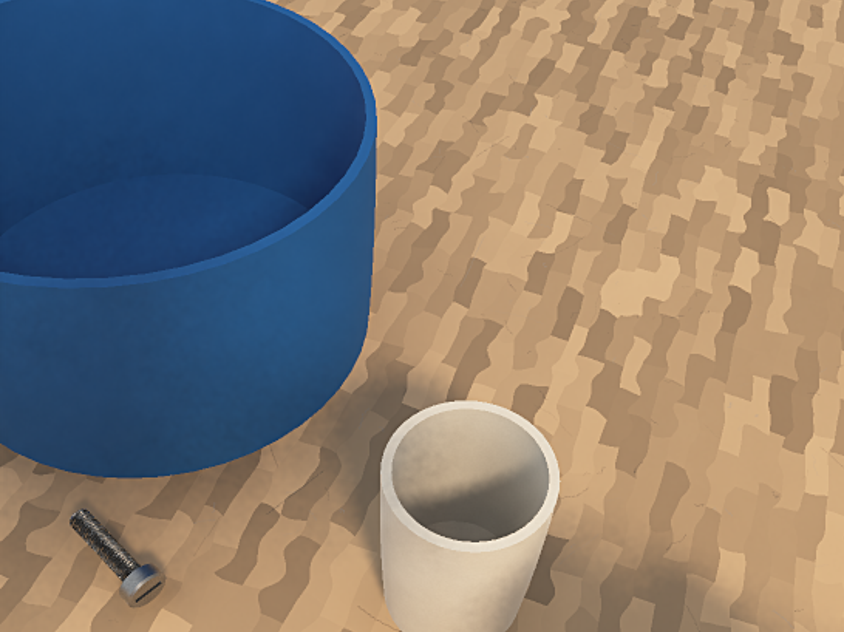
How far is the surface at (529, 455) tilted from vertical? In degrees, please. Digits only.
0
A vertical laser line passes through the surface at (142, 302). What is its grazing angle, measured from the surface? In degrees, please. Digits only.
0
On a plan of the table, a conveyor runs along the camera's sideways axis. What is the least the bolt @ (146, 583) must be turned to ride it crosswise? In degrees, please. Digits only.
49
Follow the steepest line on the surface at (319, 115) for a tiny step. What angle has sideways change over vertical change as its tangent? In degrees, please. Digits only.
1
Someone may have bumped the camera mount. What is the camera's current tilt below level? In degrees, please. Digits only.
47
